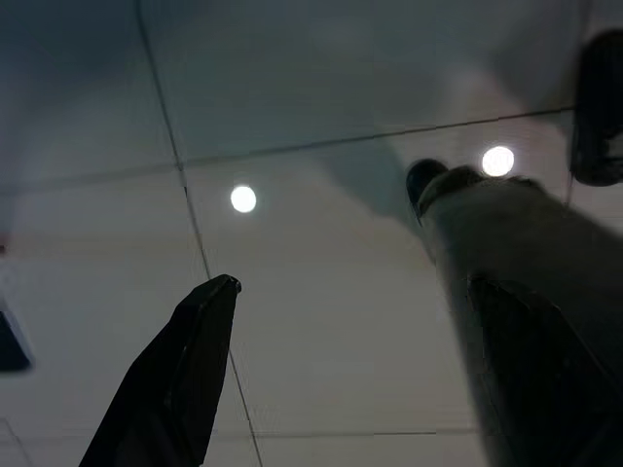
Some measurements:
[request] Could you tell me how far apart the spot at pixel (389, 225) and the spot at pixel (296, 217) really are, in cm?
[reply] 14.4 cm
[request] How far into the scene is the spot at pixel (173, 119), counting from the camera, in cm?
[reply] 57.6 cm
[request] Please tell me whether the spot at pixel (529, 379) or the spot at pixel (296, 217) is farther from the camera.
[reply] the spot at pixel (296, 217)
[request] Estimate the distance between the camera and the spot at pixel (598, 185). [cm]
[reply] 54.0 cm
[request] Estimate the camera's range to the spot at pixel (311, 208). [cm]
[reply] 60.8 cm
